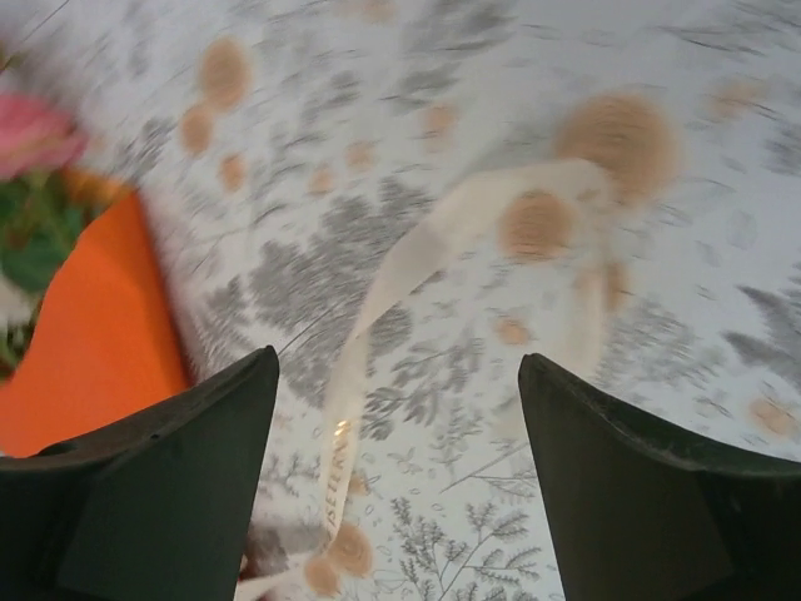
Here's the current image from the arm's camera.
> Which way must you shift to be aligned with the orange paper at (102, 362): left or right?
Hmm, left.
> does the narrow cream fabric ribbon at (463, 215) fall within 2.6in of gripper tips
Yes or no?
no
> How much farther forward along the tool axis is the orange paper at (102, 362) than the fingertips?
That'd be 4.1in.
